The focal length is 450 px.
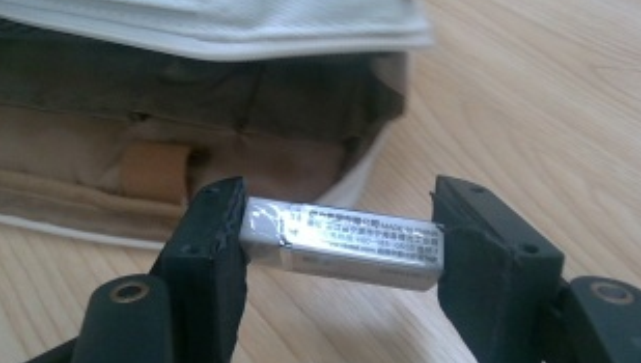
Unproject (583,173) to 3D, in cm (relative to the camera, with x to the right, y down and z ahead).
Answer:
(9.2, -0.3, 16.2)

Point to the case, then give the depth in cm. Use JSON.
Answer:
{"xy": [119, 133], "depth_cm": 17.2}

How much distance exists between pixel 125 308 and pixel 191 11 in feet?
0.23

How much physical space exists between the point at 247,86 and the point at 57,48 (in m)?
0.09

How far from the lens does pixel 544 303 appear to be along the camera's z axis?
2.78 inches

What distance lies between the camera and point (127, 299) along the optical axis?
0.206ft

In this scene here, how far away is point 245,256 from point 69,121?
0.13 m

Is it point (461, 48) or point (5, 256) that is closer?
point (5, 256)

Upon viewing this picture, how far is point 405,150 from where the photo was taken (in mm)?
171

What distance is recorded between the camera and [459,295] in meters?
0.08

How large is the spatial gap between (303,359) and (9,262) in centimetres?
11.3

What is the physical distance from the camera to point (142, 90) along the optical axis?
0.18 meters

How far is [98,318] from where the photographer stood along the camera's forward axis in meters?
0.06

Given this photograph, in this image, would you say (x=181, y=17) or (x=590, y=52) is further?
(x=590, y=52)

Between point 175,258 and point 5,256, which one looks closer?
point 175,258

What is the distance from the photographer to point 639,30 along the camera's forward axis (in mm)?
195

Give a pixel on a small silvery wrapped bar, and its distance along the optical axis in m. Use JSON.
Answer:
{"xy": [339, 239], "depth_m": 0.083}

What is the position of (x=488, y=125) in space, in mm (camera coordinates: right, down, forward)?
(64, -21, 175)

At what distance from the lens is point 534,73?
18.7 cm
